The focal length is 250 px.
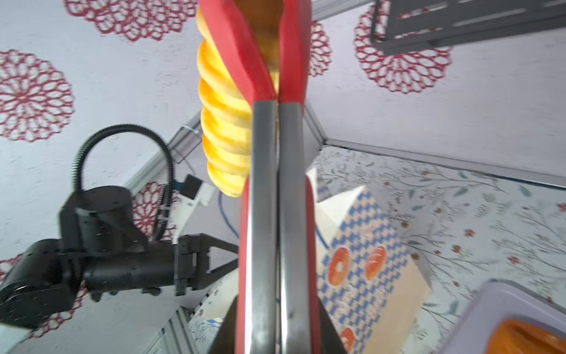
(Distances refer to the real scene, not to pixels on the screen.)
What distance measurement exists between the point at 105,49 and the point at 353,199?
62.3 centimetres

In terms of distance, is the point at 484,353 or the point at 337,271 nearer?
the point at 337,271

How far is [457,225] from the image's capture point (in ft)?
1.71

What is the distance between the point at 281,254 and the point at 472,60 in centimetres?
56.0

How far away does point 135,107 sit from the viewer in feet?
2.01

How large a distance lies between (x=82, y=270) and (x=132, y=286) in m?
0.06

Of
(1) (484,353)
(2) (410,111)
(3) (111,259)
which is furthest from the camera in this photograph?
(2) (410,111)

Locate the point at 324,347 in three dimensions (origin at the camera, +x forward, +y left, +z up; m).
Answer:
(0.070, -0.011, -0.043)

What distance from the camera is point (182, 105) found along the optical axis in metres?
0.68

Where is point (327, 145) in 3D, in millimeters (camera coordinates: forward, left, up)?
(933, -163, 111)

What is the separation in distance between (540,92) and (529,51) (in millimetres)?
75

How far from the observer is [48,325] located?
2.015ft

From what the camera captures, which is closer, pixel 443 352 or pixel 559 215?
pixel 443 352

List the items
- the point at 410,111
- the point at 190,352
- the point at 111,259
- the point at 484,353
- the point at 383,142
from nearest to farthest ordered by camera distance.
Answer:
the point at 111,259 → the point at 484,353 → the point at 410,111 → the point at 190,352 → the point at 383,142

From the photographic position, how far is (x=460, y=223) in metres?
0.52

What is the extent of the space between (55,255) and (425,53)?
2.208 feet

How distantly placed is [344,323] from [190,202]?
26.2cm

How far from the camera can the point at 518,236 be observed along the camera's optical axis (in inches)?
17.97

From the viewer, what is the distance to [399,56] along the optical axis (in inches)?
21.19

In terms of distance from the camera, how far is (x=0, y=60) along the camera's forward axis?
1.519 feet

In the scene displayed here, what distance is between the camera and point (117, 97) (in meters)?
0.59

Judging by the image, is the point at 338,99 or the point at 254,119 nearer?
the point at 254,119

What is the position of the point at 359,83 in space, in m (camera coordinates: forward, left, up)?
(0.669, -0.204, 0.235)
